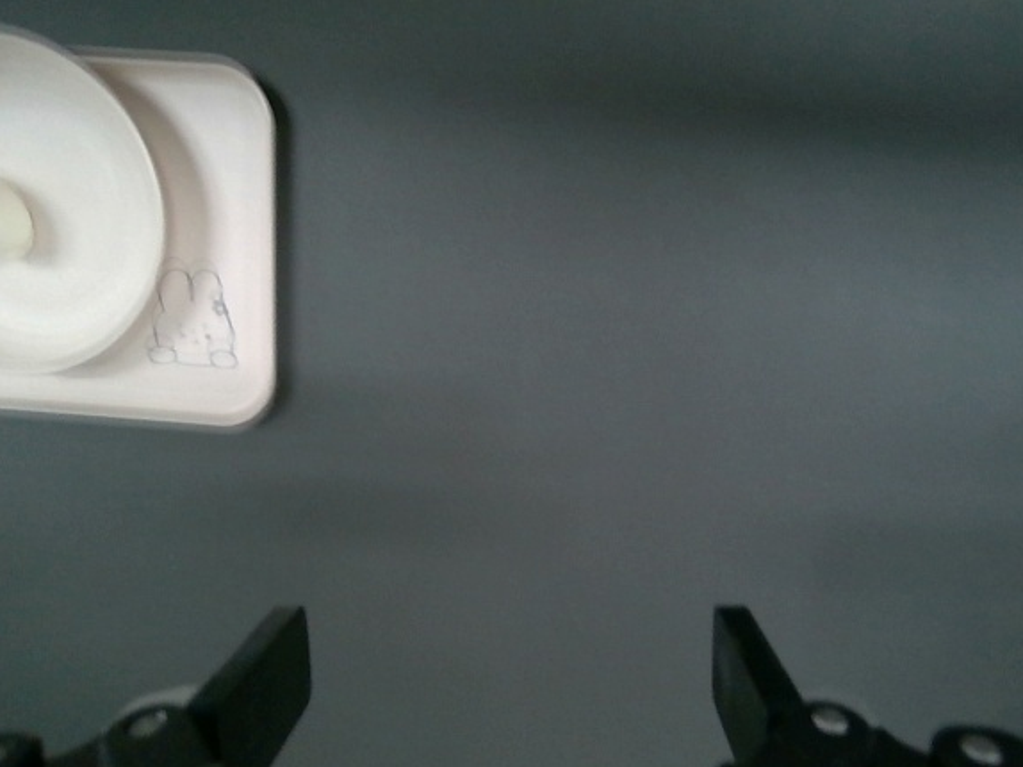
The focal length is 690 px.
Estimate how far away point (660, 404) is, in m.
0.44
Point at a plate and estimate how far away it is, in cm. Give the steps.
Position in the image: (49, 127)
Edges: (66, 52), (66, 368)
Size in pixels = 368 - 52 = 316 px
Physical size: about 19.6 cm
Depth = focal length * physical size / size in pixels = 690 * 19.6 / 316 = 42.8 cm
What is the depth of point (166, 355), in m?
0.45
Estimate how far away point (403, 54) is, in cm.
40.9
